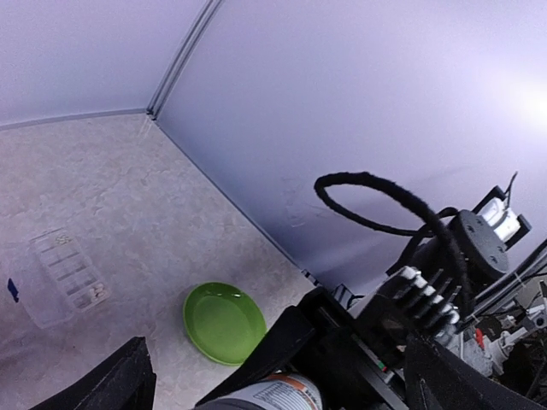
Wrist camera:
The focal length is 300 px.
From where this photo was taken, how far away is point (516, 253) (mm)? It's roughly 542 mm from the lens.
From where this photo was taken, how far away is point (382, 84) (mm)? It's roughly 585 mm from the lens.
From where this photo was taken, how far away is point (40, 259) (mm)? It's roughly 338 mm from the lens.
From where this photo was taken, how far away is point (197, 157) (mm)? It's roughly 836 mm from the lens.
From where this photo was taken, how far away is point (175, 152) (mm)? It's roughly 731 mm from the lens.
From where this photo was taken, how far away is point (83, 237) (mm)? It's roughly 413 mm from the lens.
